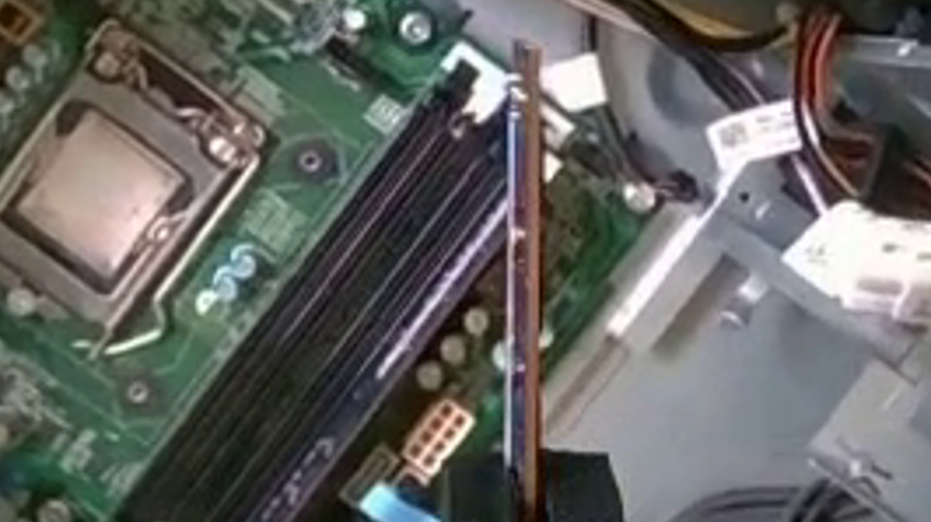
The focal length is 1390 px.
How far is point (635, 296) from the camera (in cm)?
36.7
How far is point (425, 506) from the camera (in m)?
0.348
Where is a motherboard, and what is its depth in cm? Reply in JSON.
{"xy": [5, 278], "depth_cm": 35.3}
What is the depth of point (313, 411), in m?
0.353
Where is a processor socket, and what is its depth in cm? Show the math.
Position in the image: (127, 169)
Edges: (44, 296), (195, 77)
Span in the image = √((195 − 44)² + (296 − 77)²) = 266 px
True span ≈ 6.8 cm
Depth = focal length × true span / span in the image = 1390 × 6.8 / 266 = 35.5 cm
